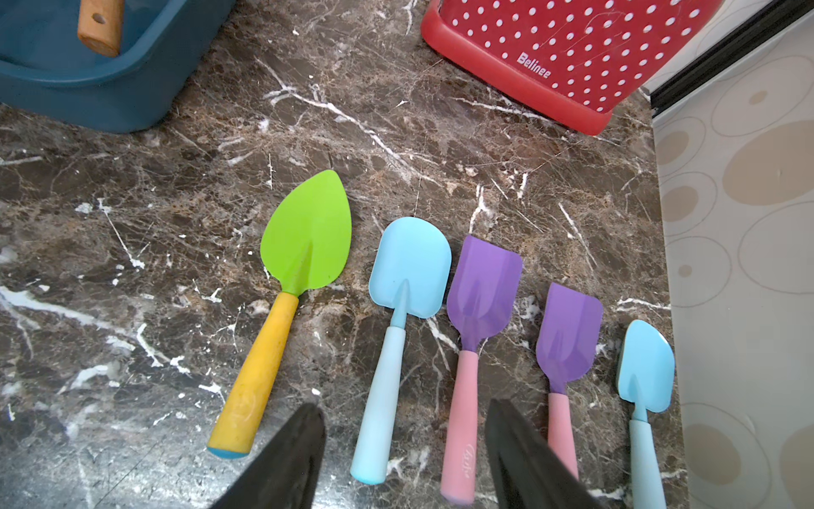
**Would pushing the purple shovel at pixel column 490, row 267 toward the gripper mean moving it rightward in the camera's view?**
No

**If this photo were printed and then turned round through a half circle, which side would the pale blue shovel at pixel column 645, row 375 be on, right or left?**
Left

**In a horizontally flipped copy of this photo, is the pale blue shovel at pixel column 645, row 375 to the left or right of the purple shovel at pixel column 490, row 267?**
Left

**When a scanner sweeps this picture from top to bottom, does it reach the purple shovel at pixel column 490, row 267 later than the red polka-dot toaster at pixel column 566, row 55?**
Yes

